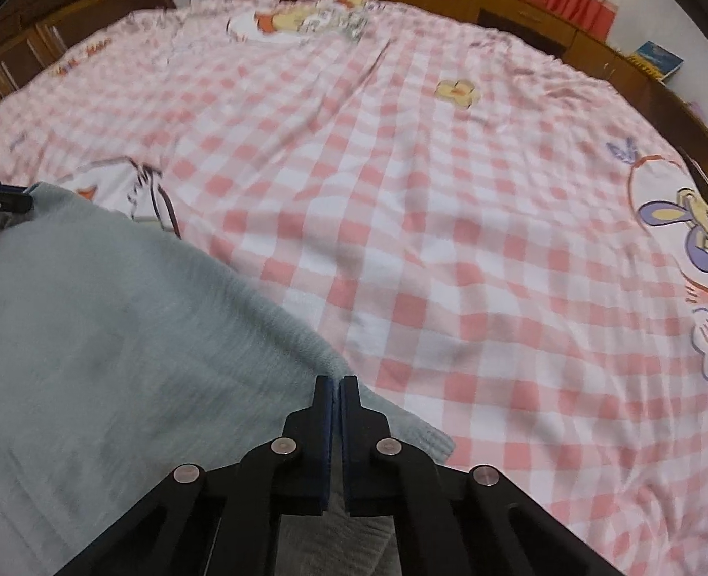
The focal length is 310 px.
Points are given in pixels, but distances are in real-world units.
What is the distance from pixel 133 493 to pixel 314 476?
11.2 cm

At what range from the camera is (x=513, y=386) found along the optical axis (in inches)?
5.76

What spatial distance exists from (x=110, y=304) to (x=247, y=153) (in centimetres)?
15.1

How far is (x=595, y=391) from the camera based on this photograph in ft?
0.471

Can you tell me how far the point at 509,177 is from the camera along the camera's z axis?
23.2cm

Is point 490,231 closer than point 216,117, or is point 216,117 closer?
point 490,231

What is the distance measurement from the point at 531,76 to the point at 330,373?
1.686 ft

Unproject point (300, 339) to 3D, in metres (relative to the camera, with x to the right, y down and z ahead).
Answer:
(-0.023, 0.022, 0.131)

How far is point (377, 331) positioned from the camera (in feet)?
0.517

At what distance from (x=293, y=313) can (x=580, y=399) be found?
6.90 inches

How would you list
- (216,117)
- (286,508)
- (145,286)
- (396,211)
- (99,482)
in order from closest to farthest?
(286,508) < (99,482) < (145,286) < (396,211) < (216,117)

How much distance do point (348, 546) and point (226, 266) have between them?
0.142m

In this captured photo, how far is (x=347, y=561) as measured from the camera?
88 millimetres

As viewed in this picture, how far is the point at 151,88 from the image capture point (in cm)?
28.4

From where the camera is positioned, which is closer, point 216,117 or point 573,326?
point 573,326

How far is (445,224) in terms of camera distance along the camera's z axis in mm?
189

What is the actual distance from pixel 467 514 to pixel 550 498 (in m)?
0.113

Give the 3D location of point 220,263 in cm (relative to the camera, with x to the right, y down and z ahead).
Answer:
(-6.8, -1.3, 15.0)

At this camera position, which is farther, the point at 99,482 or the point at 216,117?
the point at 216,117

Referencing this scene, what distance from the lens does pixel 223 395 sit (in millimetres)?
124

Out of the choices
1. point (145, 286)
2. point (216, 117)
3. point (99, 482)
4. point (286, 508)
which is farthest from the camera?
point (216, 117)

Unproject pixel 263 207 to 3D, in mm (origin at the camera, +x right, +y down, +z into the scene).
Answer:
(-56, -51, 185)

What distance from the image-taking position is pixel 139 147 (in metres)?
0.238
